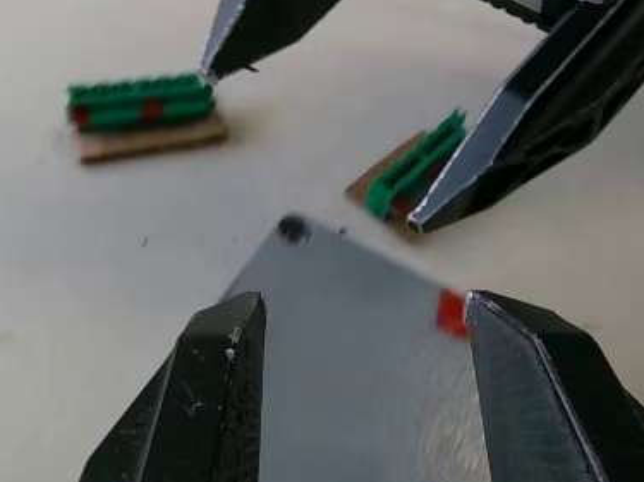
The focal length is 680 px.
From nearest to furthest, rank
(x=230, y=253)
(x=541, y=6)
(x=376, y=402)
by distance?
(x=376, y=402) → (x=541, y=6) → (x=230, y=253)

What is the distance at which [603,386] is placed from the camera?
0.070m

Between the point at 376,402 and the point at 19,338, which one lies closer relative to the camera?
the point at 376,402

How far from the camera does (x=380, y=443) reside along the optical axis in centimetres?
12.3

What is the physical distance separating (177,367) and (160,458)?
0.012m

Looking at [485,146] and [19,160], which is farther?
[19,160]

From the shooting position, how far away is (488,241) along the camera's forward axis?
0.230 m

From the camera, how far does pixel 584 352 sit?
75mm

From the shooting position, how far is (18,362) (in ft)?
0.584

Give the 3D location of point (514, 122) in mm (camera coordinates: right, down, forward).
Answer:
(36, -22, 128)

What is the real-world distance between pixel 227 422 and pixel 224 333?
0.042ft

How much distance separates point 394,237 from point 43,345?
0.369 ft

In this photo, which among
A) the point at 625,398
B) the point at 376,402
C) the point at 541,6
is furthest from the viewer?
the point at 541,6

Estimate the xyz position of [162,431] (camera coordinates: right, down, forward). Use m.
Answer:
(-0.015, 0.018, 0.064)

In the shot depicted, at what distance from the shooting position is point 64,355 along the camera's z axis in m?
0.181

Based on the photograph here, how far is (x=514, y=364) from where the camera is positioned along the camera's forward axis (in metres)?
0.081

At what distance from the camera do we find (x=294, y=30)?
171mm

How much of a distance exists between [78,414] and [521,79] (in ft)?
0.437

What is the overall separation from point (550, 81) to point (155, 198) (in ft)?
0.435

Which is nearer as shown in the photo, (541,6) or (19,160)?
(541,6)

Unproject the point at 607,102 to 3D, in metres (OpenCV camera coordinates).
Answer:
(0.059, -0.029, 0.144)

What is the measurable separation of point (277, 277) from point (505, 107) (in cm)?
5.7

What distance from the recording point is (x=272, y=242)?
14.7 cm
